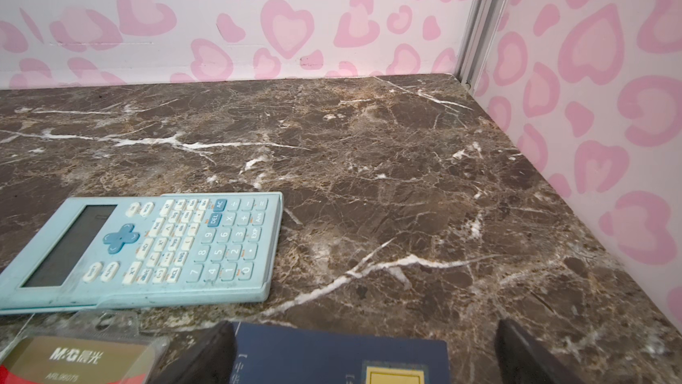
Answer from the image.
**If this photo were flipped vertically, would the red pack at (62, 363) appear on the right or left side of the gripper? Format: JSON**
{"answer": "left"}

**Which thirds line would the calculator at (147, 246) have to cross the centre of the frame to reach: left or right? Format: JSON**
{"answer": "right"}

